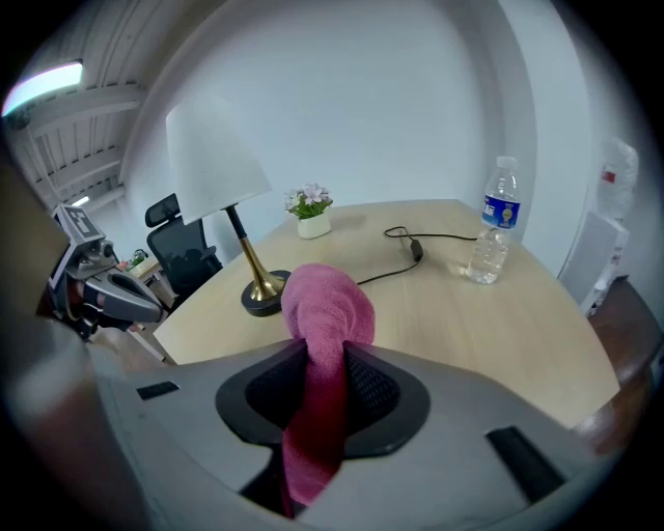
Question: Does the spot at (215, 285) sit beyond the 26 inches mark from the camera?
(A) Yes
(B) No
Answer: B

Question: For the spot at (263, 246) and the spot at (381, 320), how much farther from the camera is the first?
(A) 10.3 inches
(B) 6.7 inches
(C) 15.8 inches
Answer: C

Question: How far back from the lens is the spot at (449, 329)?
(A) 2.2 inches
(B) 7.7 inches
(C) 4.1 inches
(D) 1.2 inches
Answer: B

